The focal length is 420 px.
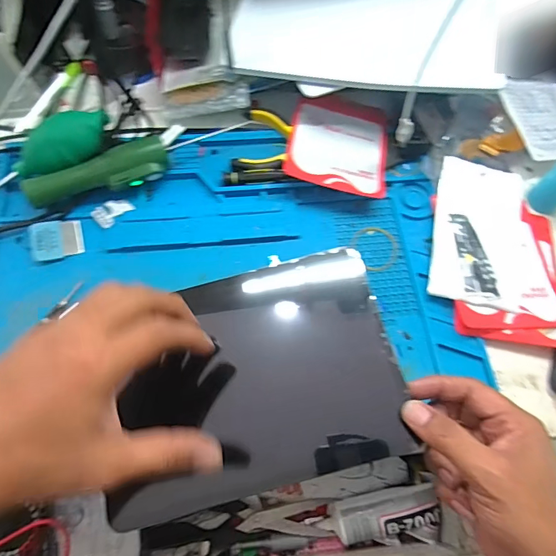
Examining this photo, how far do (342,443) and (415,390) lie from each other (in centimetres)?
42.7

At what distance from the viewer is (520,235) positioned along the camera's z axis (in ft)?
1.424

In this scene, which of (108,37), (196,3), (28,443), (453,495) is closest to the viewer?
(28,443)

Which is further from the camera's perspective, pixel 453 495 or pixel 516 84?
pixel 516 84

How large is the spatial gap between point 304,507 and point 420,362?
0.591 ft

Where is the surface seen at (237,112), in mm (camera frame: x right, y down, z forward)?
(-44, -182, 462)

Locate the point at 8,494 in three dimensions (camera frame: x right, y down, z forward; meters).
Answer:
(-0.136, 0.109, 0.211)

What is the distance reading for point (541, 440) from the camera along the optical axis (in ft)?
0.933

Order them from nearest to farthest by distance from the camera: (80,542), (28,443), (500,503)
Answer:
(28,443), (500,503), (80,542)

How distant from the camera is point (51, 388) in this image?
0.224m

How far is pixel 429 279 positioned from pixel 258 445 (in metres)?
0.479

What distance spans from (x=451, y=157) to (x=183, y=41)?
0.312 metres

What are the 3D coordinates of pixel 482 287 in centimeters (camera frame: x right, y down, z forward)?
(19.8, 0.9, 40.6)

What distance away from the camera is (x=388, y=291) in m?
0.411

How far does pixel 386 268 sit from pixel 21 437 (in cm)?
33.0

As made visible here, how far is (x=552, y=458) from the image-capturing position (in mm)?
276

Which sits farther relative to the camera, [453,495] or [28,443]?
[453,495]

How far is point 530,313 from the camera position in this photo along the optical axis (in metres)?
0.392

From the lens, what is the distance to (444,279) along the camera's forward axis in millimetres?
405

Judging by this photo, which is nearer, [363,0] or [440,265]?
[440,265]

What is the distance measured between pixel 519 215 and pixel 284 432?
0.510m

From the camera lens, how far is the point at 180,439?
0.260 metres

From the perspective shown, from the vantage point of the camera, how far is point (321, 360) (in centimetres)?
73.7
